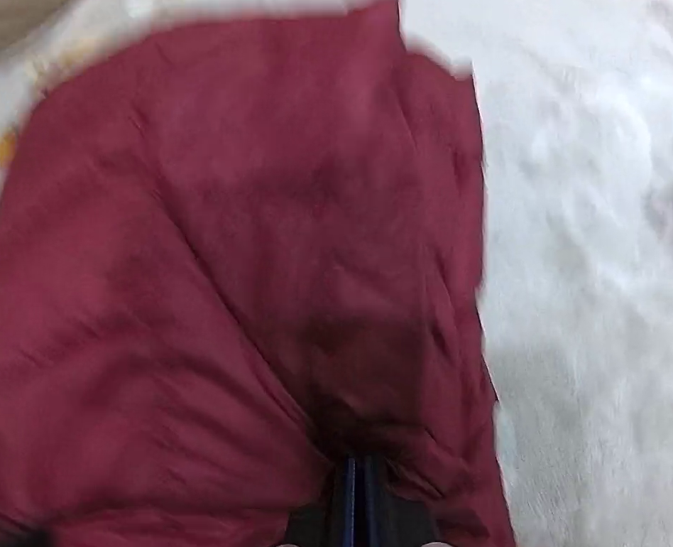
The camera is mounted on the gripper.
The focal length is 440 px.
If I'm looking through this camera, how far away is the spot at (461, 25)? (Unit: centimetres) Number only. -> 31.1
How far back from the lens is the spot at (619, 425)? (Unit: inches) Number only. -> 6.0
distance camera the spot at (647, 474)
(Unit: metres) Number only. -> 0.138
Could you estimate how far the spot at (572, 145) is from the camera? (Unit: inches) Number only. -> 9.2
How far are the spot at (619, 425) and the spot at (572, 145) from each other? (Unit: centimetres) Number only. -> 16.6
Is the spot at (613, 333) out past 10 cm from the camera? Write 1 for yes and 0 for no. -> 1
